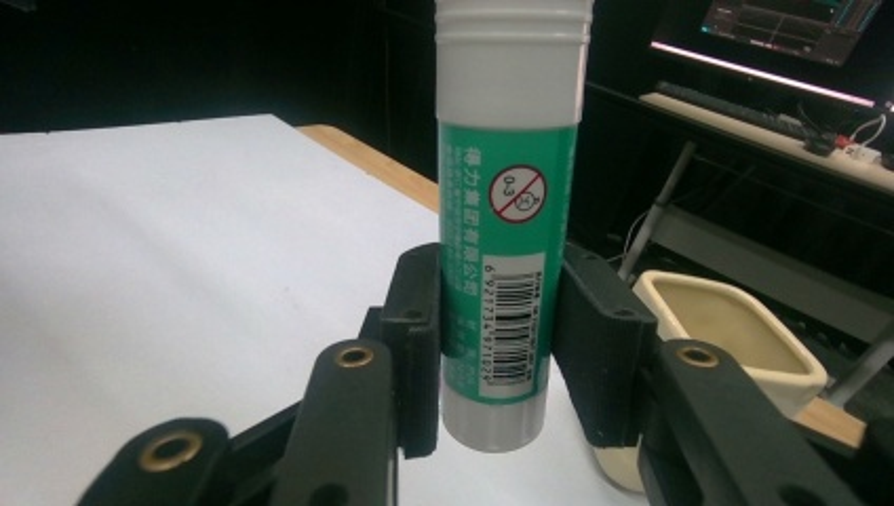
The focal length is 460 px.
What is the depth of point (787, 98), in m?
1.295
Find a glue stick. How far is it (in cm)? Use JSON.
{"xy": [509, 243], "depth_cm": 8.1}
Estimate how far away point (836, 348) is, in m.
1.754
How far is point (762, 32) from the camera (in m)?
1.286
